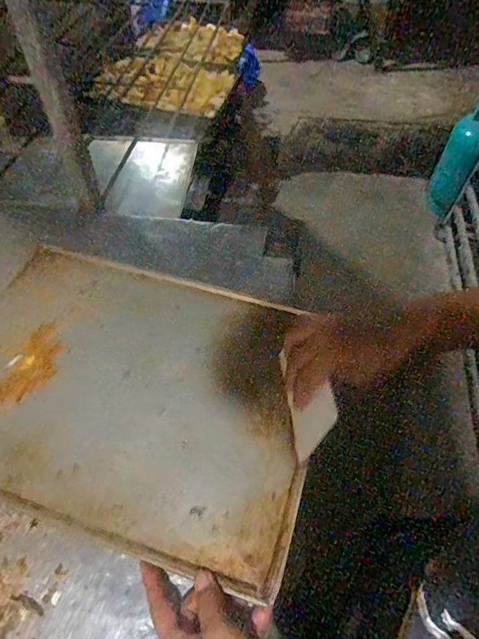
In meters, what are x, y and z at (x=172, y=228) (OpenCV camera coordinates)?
(-0.106, -0.143, 0.655)

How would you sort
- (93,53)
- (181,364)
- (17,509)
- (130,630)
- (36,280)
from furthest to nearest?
(93,53) > (36,280) > (181,364) > (17,509) > (130,630)

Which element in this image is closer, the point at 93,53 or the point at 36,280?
the point at 36,280

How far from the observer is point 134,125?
1.370 meters

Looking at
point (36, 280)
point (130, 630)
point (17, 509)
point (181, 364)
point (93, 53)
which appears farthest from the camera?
point (93, 53)

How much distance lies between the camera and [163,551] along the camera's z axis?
1.206ft

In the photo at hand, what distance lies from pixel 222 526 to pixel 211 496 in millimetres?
30

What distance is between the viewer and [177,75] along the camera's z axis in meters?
1.466

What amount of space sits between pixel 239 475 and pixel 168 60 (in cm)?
153.4

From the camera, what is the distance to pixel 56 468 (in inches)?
16.49

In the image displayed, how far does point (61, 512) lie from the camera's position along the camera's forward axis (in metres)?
0.392

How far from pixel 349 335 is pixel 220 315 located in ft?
0.562

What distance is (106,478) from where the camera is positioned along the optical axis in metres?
0.415

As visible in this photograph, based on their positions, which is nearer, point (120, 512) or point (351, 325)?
point (120, 512)

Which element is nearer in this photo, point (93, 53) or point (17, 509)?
point (17, 509)

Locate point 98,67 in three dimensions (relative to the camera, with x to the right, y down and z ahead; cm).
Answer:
(-44.5, -79.3, 131.7)

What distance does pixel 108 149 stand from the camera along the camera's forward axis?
2.968ft

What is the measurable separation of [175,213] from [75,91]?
0.767 m

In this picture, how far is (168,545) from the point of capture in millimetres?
372

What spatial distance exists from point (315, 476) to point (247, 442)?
0.078 m

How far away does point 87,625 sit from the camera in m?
0.352

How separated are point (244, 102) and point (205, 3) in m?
0.415

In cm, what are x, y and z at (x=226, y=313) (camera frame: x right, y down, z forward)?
(-1.7, -0.8, 54.6)
